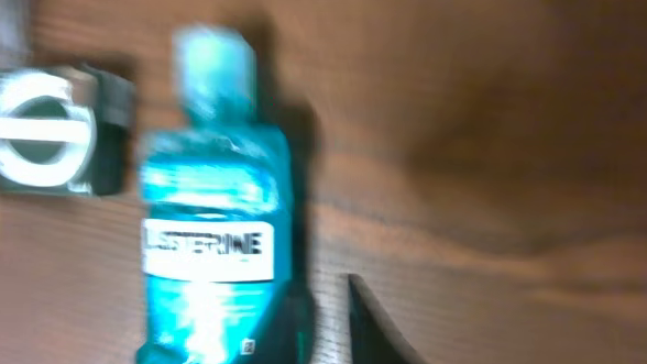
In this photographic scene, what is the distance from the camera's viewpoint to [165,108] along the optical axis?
0.185 meters

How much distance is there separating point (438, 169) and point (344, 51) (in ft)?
0.236

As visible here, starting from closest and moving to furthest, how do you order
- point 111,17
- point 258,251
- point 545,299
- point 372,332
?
point 372,332 < point 258,251 < point 545,299 < point 111,17

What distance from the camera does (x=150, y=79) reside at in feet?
0.609

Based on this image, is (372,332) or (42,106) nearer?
(372,332)

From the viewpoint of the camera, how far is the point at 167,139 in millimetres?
149

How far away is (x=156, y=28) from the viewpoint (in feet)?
0.604

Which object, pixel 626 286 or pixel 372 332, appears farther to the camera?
pixel 626 286

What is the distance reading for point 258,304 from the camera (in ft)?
0.472

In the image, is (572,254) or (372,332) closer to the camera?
(372,332)

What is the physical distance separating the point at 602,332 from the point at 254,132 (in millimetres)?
176

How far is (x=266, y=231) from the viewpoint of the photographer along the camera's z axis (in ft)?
0.474

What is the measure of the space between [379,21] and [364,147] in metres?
0.060

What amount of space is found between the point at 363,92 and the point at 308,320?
11.6 centimetres

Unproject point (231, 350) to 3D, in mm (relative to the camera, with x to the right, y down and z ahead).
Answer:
(-37, 68, 143)

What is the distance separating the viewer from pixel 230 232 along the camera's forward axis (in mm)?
141

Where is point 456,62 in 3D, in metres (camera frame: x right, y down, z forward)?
(0.061, -0.055, 0.165)

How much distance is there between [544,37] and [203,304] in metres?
0.186

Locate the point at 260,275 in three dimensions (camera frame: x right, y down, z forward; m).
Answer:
(-0.026, 0.038, 0.144)

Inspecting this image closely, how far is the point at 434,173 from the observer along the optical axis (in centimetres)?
16.9

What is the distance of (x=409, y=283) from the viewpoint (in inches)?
6.80

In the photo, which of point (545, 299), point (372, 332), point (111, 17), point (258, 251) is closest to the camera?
point (372, 332)

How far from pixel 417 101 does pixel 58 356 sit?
0.801 ft
